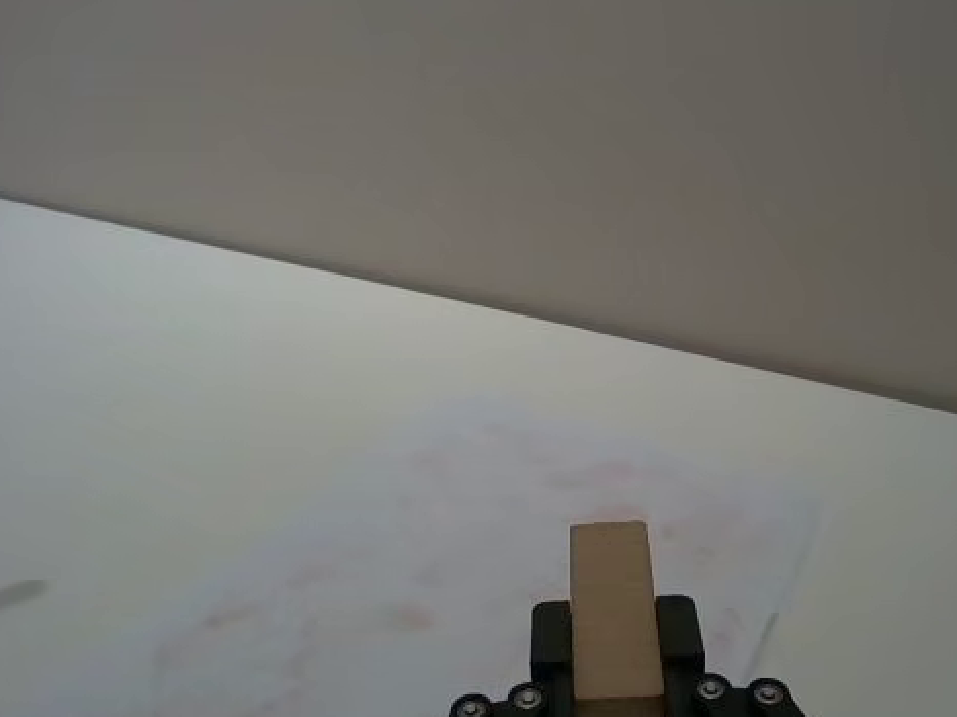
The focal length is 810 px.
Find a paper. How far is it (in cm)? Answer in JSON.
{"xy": [349, 599], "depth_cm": 31.0}
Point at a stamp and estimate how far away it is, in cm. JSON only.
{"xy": [615, 631], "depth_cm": 16.7}
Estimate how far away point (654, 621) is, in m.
0.168
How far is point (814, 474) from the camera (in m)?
0.378
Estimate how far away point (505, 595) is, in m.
0.313
